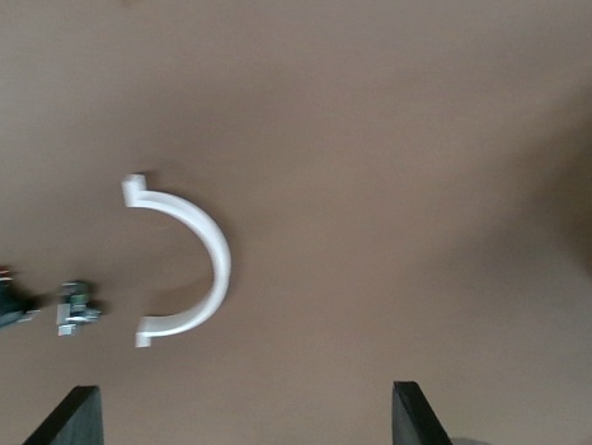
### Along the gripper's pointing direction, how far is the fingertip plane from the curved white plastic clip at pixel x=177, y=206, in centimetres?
Approx. 32 centimetres.

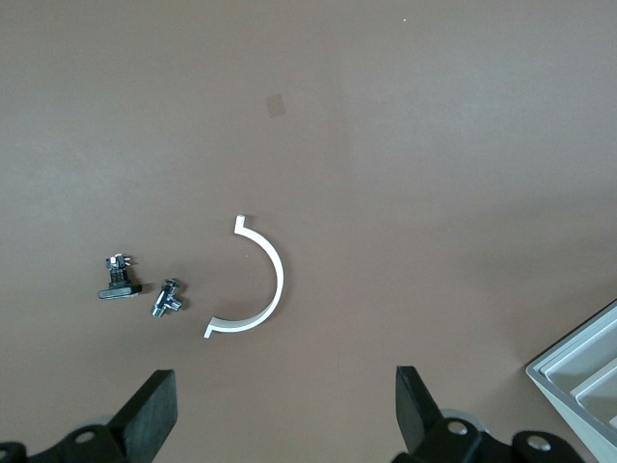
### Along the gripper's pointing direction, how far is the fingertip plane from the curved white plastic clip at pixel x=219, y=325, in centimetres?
Approx. 40 centimetres.

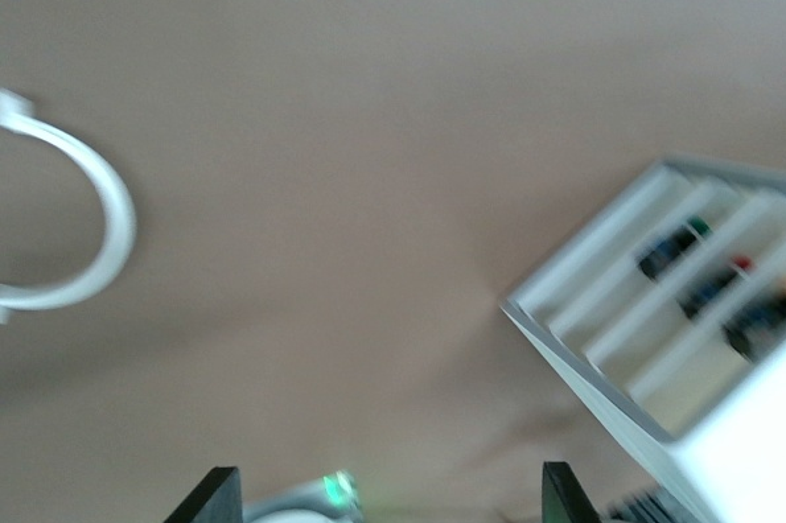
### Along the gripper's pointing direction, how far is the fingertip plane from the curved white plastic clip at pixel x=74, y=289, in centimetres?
Approx. 30 centimetres.

